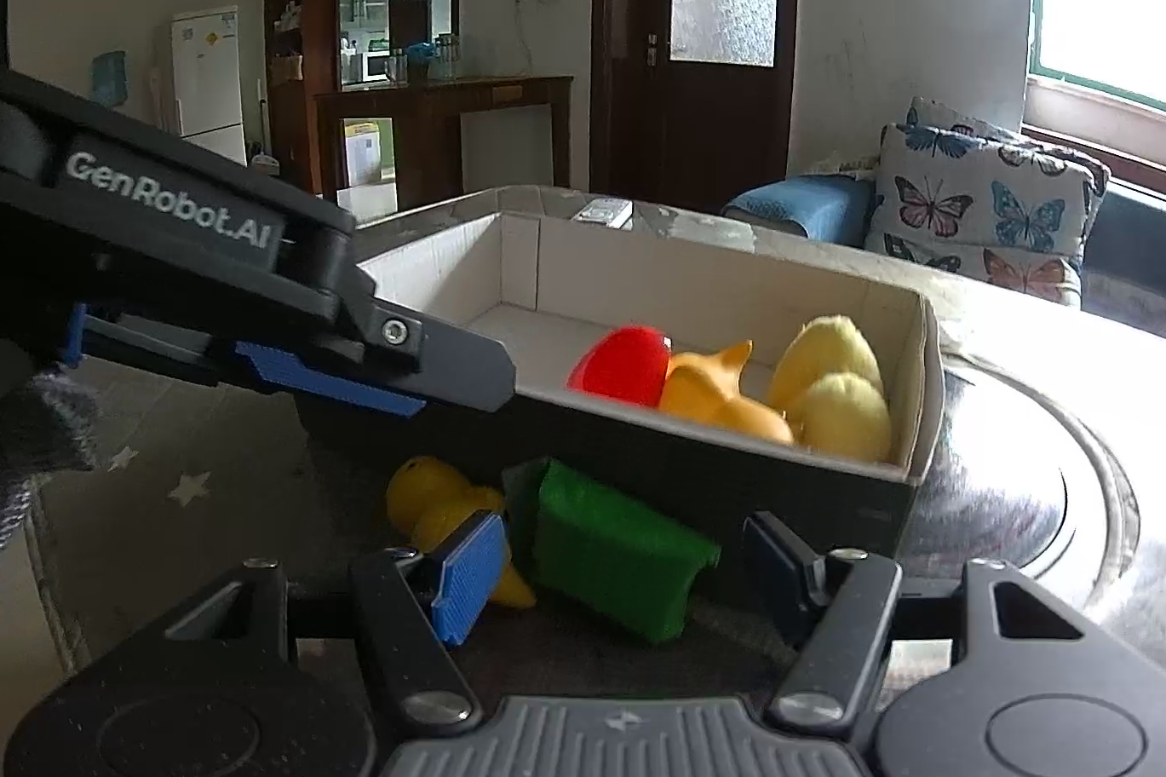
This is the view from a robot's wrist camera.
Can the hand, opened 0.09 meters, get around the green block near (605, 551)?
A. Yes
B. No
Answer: A. Yes
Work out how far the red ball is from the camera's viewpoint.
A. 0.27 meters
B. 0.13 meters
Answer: A. 0.27 meters
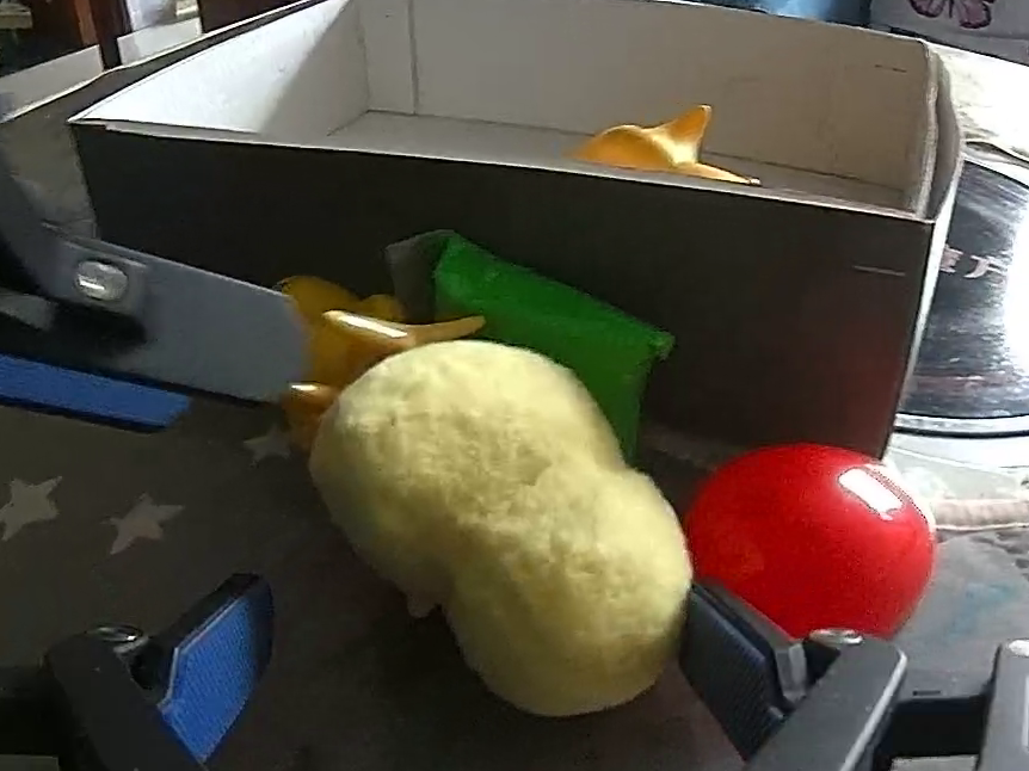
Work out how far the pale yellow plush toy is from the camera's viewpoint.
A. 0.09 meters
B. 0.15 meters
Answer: B. 0.15 meters
